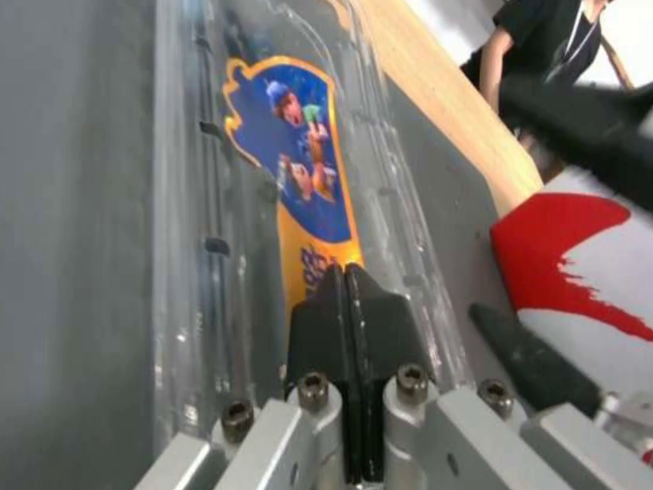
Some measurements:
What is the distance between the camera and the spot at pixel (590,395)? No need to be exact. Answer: I'd say 16 cm.
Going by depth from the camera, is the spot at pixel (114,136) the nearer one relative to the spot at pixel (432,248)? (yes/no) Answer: Yes
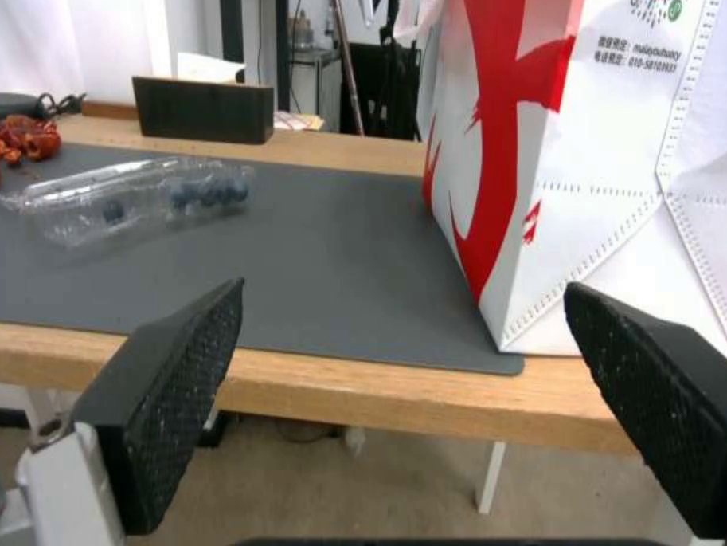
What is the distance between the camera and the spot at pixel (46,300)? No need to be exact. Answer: I'd say 29 cm.
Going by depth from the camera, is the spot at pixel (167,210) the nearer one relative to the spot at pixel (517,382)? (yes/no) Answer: No
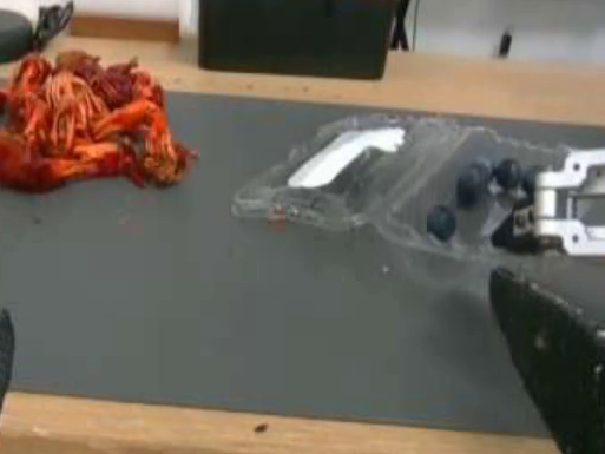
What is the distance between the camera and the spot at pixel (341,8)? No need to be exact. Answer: I'd say 69 cm.
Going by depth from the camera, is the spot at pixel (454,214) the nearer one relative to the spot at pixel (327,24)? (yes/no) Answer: Yes
